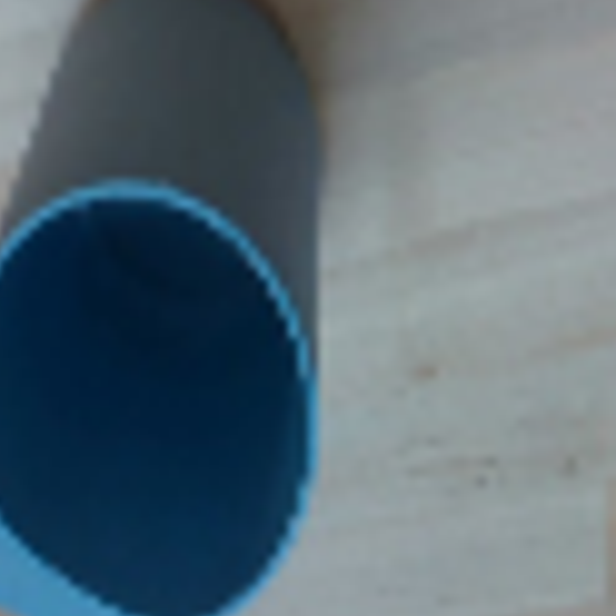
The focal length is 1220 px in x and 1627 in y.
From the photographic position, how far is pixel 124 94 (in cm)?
25.8

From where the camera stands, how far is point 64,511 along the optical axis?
258 millimetres

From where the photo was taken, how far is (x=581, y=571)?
1.217 ft

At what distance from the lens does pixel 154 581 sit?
0.824ft

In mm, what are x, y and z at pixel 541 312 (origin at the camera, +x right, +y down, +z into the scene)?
(66, 1, 344)

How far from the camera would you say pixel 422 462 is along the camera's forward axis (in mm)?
360

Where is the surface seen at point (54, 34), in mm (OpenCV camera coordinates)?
(-65, -52, 320)

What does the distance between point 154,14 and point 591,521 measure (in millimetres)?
173

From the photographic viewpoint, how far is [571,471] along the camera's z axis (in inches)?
14.17

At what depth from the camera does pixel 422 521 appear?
36.7 centimetres

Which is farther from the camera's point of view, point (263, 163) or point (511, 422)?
point (511, 422)

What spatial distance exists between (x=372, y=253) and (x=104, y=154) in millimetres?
118

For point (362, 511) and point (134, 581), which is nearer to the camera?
point (134, 581)

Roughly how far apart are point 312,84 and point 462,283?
60mm

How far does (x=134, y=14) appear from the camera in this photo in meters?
0.292

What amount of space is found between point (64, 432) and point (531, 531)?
0.502ft

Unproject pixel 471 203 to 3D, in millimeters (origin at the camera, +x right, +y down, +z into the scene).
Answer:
(45, -21, 334)

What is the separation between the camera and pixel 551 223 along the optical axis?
13.20 inches

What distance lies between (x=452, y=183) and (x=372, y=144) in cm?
2.3
